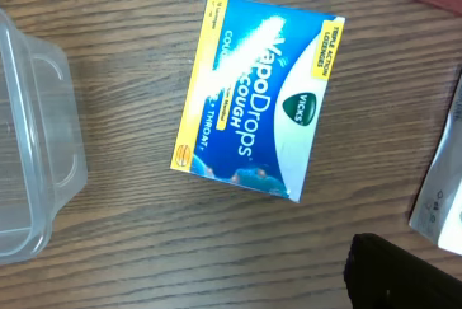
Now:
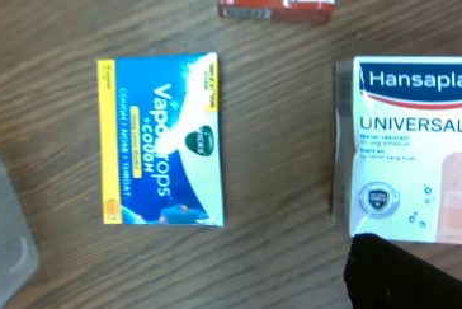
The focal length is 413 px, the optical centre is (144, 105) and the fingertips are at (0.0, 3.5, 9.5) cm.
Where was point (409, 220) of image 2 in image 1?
out of view
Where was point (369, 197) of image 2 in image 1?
out of view
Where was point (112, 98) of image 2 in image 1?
[215, 38]
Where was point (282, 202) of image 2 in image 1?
[358, 193]
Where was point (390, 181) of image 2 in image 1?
out of view
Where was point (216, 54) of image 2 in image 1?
[343, 19]
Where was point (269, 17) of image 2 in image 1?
out of view
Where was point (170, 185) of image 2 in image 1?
[254, 145]
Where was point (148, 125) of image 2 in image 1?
[248, 78]
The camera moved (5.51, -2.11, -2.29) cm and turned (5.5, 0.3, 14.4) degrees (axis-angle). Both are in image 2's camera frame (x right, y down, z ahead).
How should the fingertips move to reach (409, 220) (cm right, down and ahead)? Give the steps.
In image 1: out of view, so can't triangulate
Depth by eye ≈ 23.3 cm
Right of the camera ≈ 15.1 cm
Down from the camera ≈ 6.6 cm
From the fingertips = (right, down, depth) - fingertips = (15.1, 6.6, 23.3) - (0.0, 3.5, 9.5) = (15.1, 3.1, 13.8) cm
If I closed now, would that point be between the fingertips? no
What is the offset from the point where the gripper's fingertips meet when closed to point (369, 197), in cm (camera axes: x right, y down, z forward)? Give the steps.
In image 1: out of view, so can't triangulate
Depth by eye ≈ 23.6 cm
Right of the camera = (x - centre x) * depth / focal length = (369 - 144) * 23.6 / 413 = 12.9 cm
Down from the camera = (y - centre y) * depth / focal length = (197 - 105) * 23.6 / 413 = 5.3 cm
From the fingertips = (right, down, depth) - fingertips = (12.9, 5.3, 23.6) - (0.0, 3.5, 9.5) = (12.9, 1.8, 14.1) cm
If I closed now, would that point be between the fingertips? no
